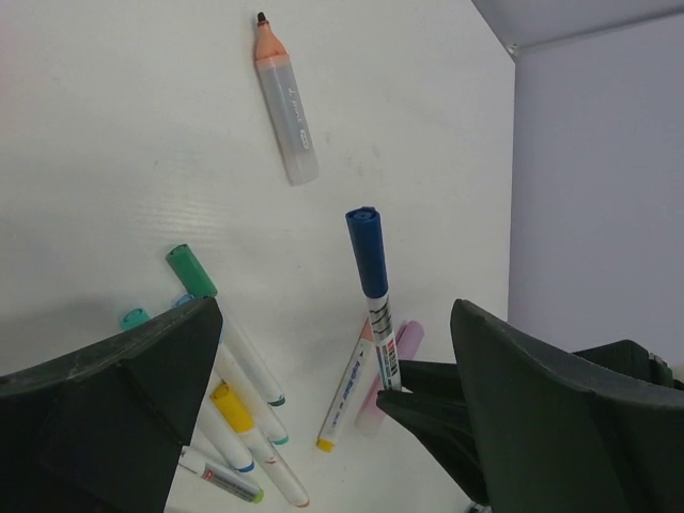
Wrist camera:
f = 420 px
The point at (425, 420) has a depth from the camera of 8 in.
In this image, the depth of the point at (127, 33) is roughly 7 in.
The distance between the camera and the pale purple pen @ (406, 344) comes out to 16 in.
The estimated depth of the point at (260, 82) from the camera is 10 in.
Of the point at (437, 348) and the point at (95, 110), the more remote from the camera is the point at (437, 348).
